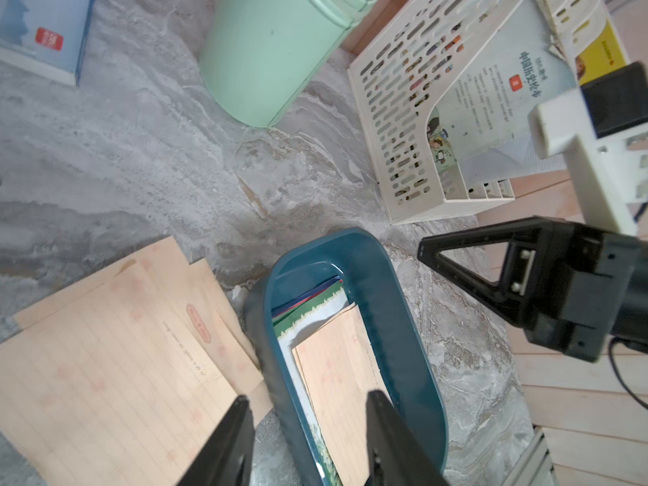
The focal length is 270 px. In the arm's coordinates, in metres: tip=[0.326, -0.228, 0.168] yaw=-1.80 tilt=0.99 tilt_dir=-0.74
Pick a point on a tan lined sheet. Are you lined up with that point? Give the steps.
Tan lined sheet: pixel (104, 392)
Spot straight below the gripper: (194, 376)
Gap right in the image ≈ -0.055 m
Gap up in the image ≈ -0.007 m
Image right, in the arm's axes = (cos(yaw), sin(yaw)) = (cos(-1.80), sin(-1.80)) = (-0.227, -0.974)
Image up, in the arm's axes = (-sin(yaw), cos(yaw)) = (0.974, -0.227)
Move = gap right × image right + gap up × image up = -0.055 × (-0.227, -0.974) + (-0.007) × (0.974, -0.227) = (0.006, 0.055) m
New position = tip + move = (0.326, -0.228) + (0.006, 0.055) = (0.332, -0.173) m
Length of the move = √(0.006² + 0.055²) = 0.055 m
Lined up (within 0.02 m)? 0.055 ≥ 0.02, so no
